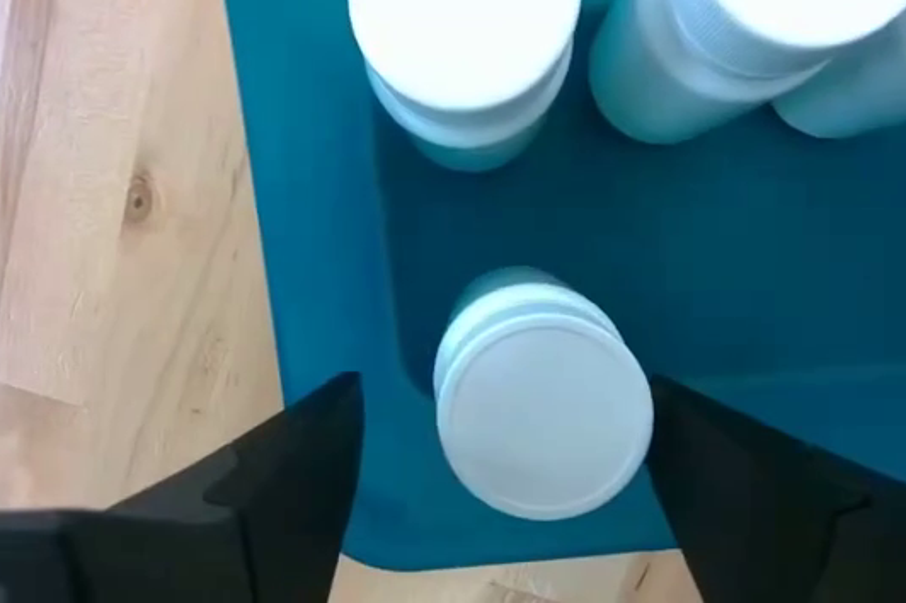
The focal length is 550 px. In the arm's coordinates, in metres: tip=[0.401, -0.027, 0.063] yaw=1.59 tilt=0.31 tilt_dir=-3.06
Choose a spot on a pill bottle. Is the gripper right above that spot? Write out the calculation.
Pill bottle: pixel (542, 413)
Going straight down, the gripper lands at: (503, 397)
Error right in the picture ≈ 0.005 m
Error up in the picture ≈ 0.002 m
Picture right, in the arm's axes = (cos(yaw), sin(yaw)) = (cos(1.59), sin(1.59)) = (-0.019, 1.000)
Picture up, in the arm's axes = (-sin(yaw), cos(yaw)) = (-1.000, -0.019)
Move = error right * picture right + error up * picture up = 0.005 * (-0.019, 1.000) + 0.002 * (-1.000, -0.019) = (-0.002, 0.005) m
New position = tip + move = (0.401, -0.027) + (-0.002, 0.005) = (0.399, -0.022) m
Length of the move = sqrt((-0.002)^2 + 0.005^2) = 0.005 m
Lined up (within 0.02 m)? 0.005 < 0.02, so yes
